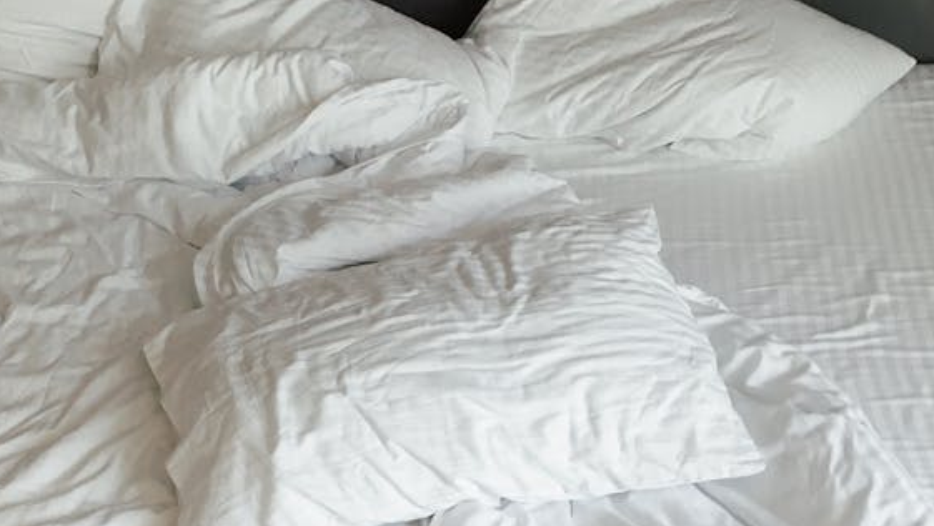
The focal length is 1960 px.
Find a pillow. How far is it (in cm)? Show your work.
Pixel: (440, 390)
Edge pixels: (175, 450), (705, 340)
Size in pixels = √((705 - 175)² + (450 - 340)²) = 541 px
Real size ≈ 65.0 cm
Depth = focal length · real size / size in pixels = 1960 · 65.0 / 541 = 235.5 cm
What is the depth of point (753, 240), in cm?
289.1
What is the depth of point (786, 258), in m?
2.84
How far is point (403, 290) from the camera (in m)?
2.43
